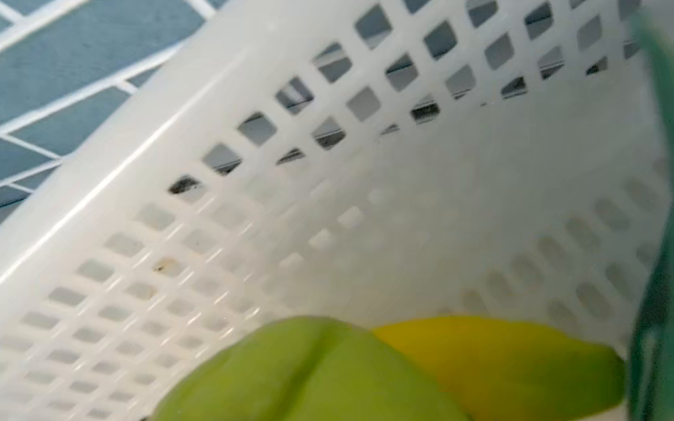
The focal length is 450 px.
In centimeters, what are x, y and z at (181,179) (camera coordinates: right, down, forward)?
(-3.7, -0.7, 10.4)

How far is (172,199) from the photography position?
0.10 meters

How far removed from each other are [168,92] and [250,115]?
2.0 cm

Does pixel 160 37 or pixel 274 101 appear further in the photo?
pixel 160 37

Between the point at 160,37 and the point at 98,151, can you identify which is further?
the point at 160,37

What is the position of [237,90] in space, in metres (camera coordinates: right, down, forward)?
(-0.021, -0.023, 0.090)

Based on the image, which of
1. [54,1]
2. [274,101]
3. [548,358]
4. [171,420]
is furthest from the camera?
[54,1]

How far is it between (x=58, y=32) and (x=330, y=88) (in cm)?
12.7

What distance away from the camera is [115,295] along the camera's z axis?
11.2cm

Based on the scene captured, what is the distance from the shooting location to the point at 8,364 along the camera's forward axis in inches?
4.45

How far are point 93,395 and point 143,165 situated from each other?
8.5cm

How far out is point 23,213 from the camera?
0.10m

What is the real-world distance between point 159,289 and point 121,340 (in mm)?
21

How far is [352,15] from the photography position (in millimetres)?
91

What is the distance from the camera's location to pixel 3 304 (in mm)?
99

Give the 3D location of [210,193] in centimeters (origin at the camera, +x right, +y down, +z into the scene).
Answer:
(-3.0, -0.4, 10.4)

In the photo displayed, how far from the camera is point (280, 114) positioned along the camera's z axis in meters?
0.10

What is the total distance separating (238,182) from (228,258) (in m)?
0.03

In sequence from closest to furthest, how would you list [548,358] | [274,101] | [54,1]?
[274,101]
[548,358]
[54,1]

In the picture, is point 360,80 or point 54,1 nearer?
point 360,80

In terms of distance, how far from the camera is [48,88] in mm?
191

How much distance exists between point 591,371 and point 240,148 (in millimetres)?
99

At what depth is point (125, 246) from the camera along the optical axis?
10.4 centimetres
